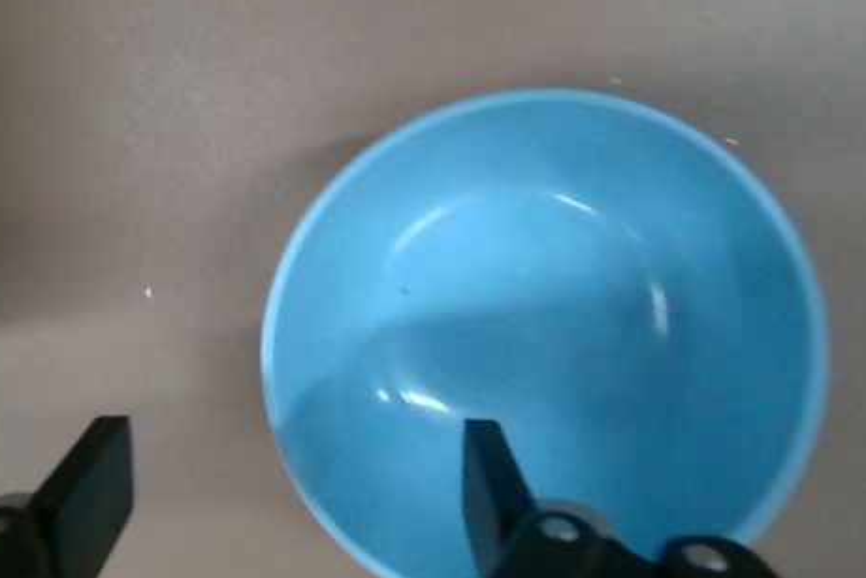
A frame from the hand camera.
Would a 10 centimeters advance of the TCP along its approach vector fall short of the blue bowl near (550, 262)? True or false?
False
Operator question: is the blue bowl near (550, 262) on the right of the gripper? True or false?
True
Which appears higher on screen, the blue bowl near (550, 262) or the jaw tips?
The blue bowl near (550, 262)
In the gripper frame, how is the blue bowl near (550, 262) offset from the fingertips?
7.0 centimeters right, then 4.0 centimeters up, then 4.8 centimeters forward
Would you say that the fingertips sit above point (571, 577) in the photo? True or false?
True
